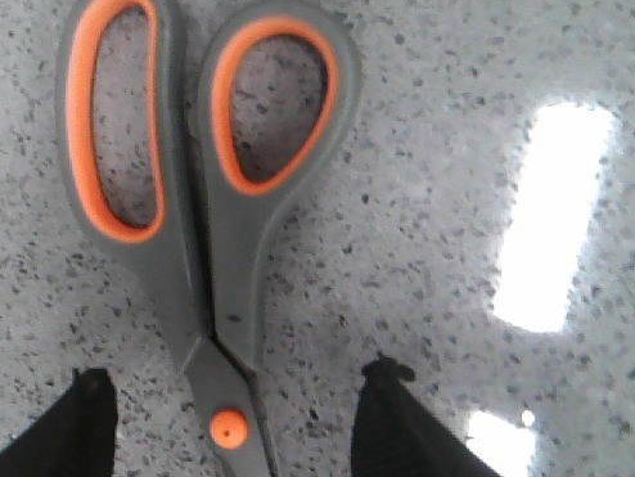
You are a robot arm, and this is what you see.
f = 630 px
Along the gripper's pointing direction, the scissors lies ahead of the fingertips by 5.4 cm.
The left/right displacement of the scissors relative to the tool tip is 0.6 cm to the left.
